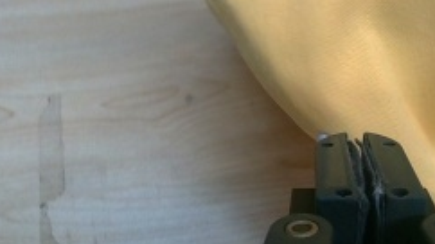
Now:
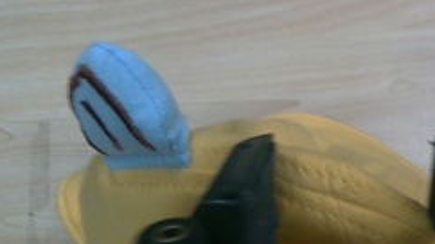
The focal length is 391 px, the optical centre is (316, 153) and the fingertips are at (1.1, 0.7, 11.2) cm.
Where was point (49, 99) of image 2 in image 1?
[58, 71]
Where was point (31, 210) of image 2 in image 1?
[43, 201]
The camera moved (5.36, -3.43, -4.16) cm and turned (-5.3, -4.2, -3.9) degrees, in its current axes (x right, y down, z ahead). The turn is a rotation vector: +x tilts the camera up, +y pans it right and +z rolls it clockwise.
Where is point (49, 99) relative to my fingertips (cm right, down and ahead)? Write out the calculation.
In image 1: (58, 71)
Lens distortion: small
With the camera's turn undone = (58, 71) rotated by (5.3, 4.2, 3.9) degrees = (99, 21)
Parallax in y = 21 - 99 = -78 px
Pixels from centre = 21 - 153 = -132 px
Depth = (focal length * move down - pixels from centre * move ahead) / parallax = (391 * (-3.43) - (-132) * (-4.16)) / (-78) = (-1341.13 - 549.12) / (-78) = -1890.25 / (-78) = 24.2 cm
Right of the camera: about -16.7 cm
Down from the camera: about -3.4 cm
Offset = (right, down, depth) - fingertips = (-16.7, -3.4, 24.2) - (1.1, 0.7, 11.2) = (-17.8, -4.1, 13.0) cm
Between the fingers? no
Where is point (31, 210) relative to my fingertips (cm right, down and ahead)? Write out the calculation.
In image 1: (43, 201)
Lens distortion: small
With the camera's turn undone = (43, 201) rotated by (5.3, 4.2, 3.9) degrees = (84, 146)
Parallax in y = 146 - 210 = -64 px
Pixels from centre = 146 - 153 = -7 px
Depth = (focal length * move down - pixels from centre * move ahead) / parallax = (391 * (-3.43) - (-7) * (-4.16)) / (-64) = (-1341.13 - 29.12) / (-64) = -1370.25 / (-64) = 21.4 cm
Right of the camera: about -15.8 cm
Down from the camera: about 3.2 cm
Offset = (right, down, depth) - fingertips = (-15.8, 3.2, 21.4) - (1.1, 0.7, 11.2) = (-16.9, 2.5, 10.2) cm
Between the fingers? no
